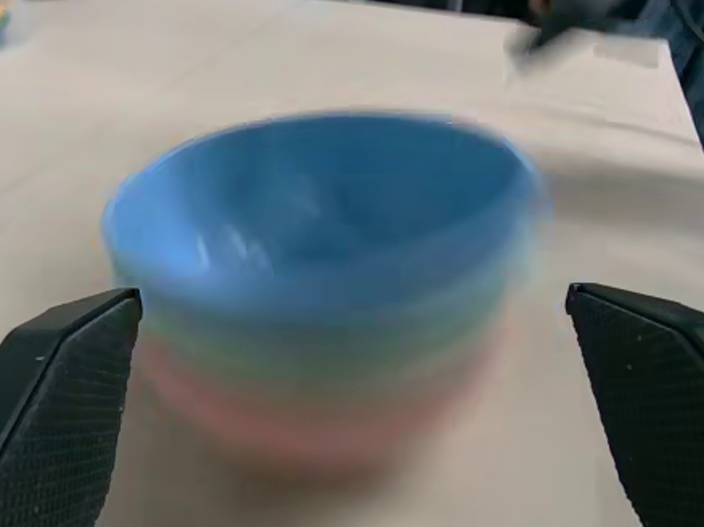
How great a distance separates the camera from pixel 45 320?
0.08 metres

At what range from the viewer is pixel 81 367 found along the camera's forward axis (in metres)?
0.07

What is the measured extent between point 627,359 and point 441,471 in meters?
0.15

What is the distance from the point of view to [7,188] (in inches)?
14.13

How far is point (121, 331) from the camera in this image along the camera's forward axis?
3.63 inches

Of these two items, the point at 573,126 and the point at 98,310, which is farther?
the point at 573,126

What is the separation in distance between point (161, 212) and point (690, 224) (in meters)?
0.31

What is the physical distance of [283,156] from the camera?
0.25 meters

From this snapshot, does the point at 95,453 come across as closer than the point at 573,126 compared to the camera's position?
Yes

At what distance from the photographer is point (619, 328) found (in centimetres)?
9.2

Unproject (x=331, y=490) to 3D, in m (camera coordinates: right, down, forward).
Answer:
(-0.007, 0.078, 0.217)

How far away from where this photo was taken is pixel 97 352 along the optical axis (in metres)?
0.08

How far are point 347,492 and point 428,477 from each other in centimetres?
2.9

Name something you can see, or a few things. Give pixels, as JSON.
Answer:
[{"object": "green bowl", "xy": [314, 334]}, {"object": "pink bowl", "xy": [298, 418]}]

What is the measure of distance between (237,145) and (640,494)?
0.20 meters

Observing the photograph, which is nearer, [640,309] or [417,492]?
[640,309]

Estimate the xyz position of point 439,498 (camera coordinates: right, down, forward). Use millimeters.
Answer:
(30, 81, 220)

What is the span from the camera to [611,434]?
94 millimetres
